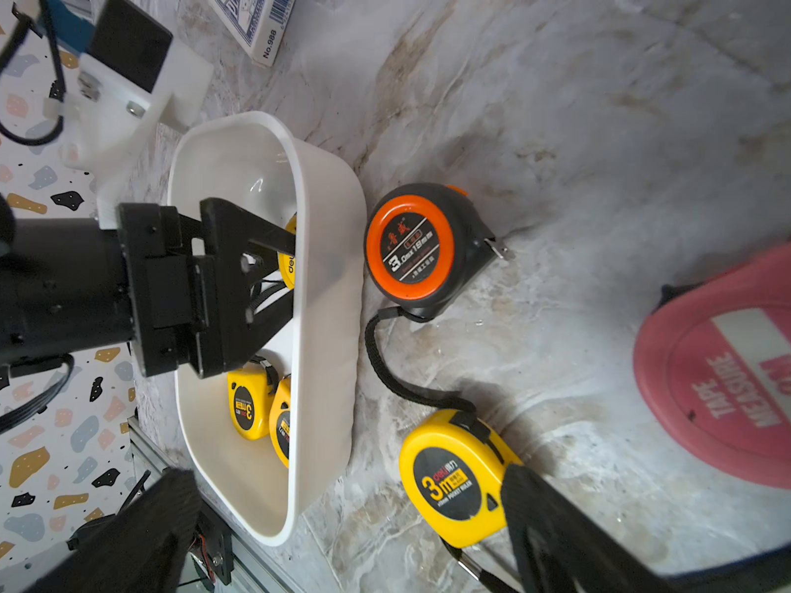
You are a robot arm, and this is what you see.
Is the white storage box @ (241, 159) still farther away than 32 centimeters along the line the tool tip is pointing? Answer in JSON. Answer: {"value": false}
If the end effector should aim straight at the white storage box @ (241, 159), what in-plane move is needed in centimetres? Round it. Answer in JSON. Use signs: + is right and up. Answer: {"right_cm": -9, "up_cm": 6}
